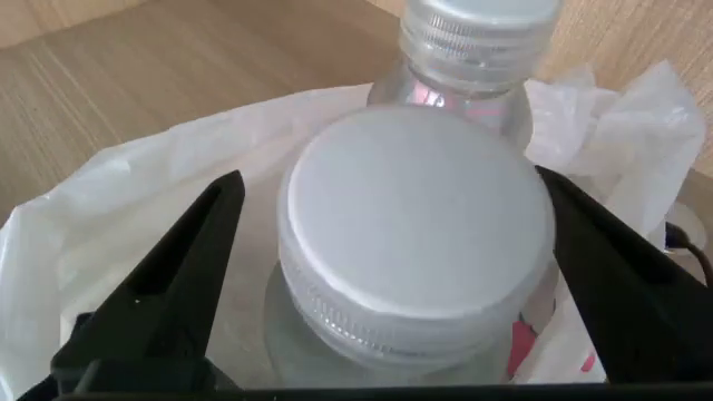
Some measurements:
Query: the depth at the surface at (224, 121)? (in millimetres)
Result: 191mm
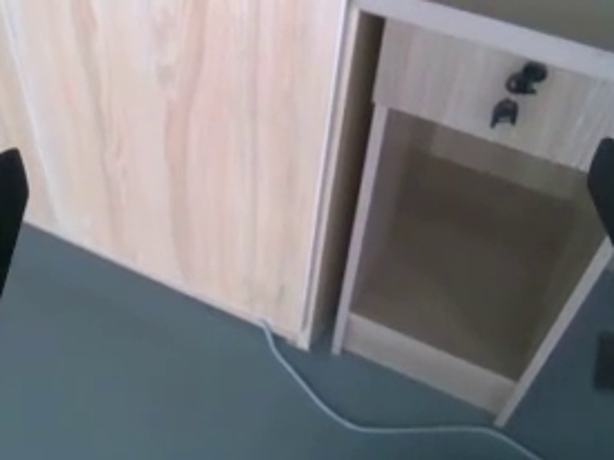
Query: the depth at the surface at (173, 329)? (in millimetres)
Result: 1199mm
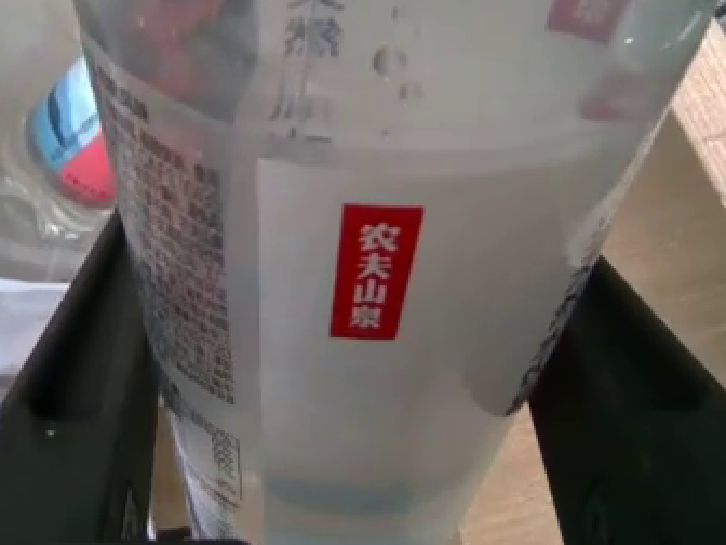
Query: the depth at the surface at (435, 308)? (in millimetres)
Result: 71mm
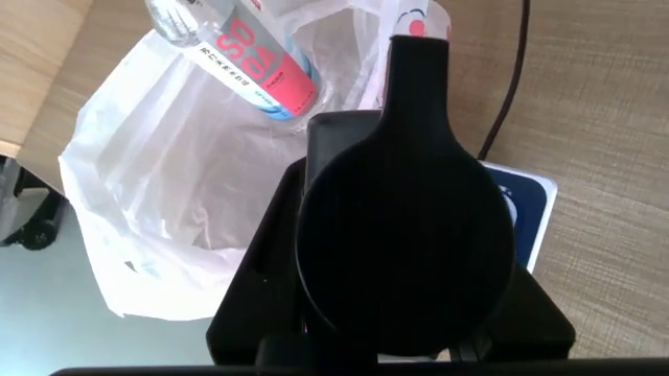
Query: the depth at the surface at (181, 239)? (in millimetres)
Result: 344mm
